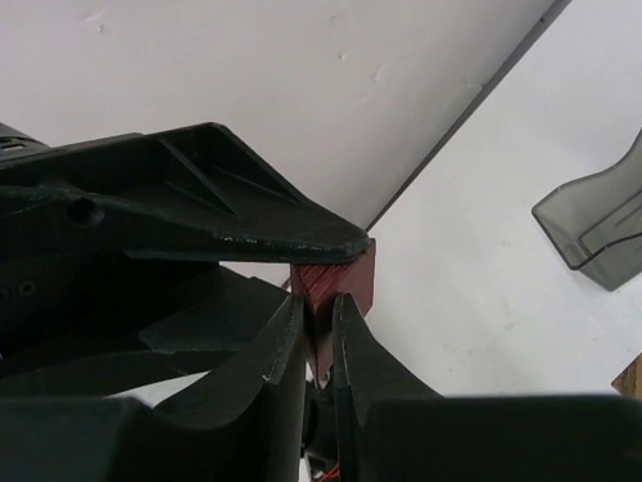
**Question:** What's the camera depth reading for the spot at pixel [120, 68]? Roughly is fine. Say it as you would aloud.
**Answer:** six hundred nine millimetres

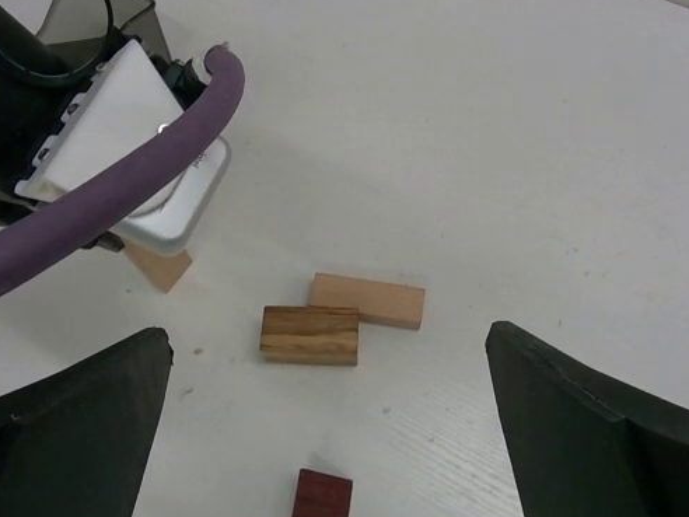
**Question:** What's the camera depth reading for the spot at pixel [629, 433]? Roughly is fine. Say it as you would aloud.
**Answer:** seventy-five millimetres

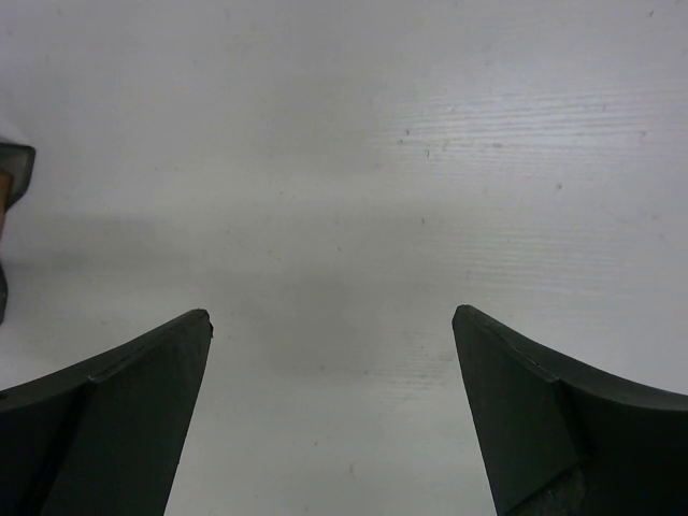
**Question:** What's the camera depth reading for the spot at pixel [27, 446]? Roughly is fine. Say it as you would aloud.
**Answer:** sixty-five millimetres

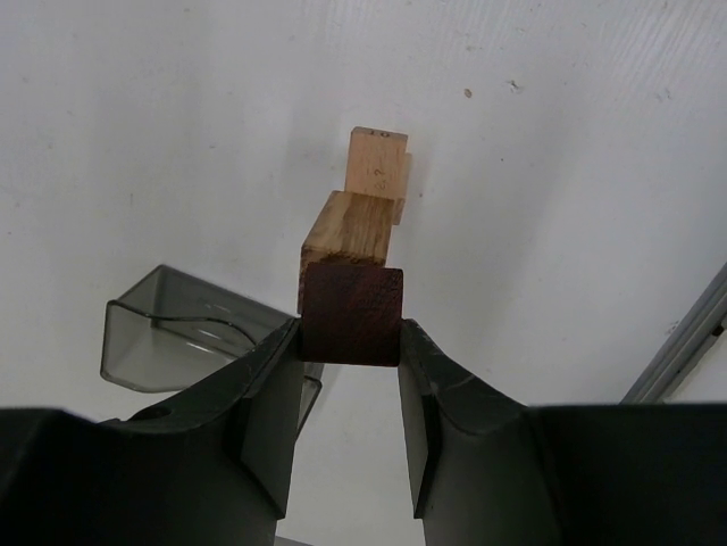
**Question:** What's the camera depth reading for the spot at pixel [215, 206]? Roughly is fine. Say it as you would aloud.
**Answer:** three hundred twenty-six millimetres

